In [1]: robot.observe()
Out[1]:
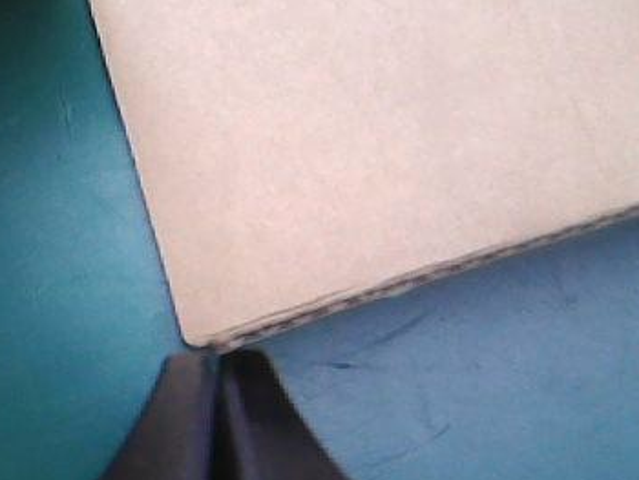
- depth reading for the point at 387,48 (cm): 22
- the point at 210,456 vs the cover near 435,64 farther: cover near 435,64
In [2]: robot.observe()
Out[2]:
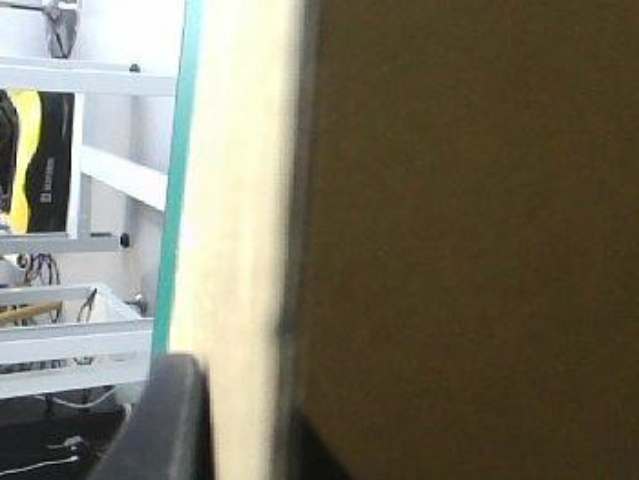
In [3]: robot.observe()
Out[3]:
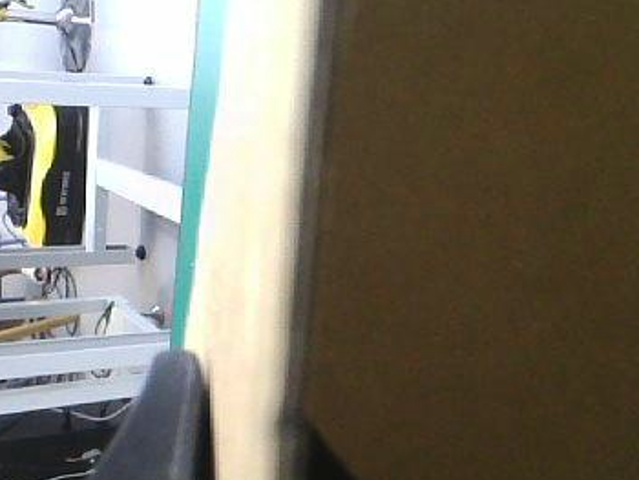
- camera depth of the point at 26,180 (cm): 351
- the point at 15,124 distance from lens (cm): 347
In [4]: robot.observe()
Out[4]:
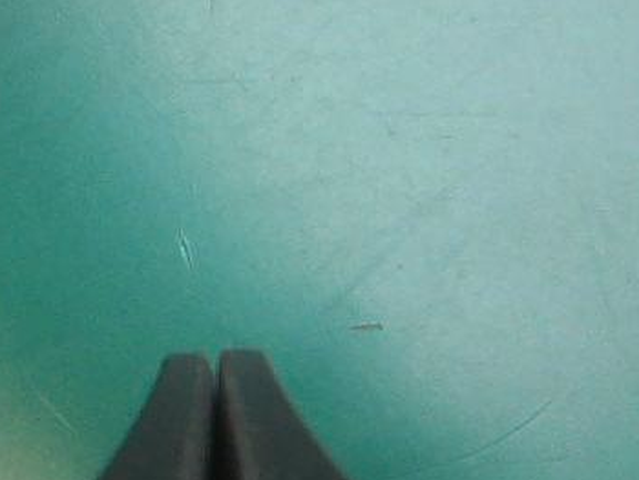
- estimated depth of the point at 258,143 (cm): 24
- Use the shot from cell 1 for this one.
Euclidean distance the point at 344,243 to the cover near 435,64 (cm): 5
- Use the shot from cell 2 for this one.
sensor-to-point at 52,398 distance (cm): 263
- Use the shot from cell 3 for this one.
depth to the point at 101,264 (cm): 333
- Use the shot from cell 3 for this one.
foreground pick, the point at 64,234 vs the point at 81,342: point at 81,342
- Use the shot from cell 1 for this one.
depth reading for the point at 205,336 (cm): 21
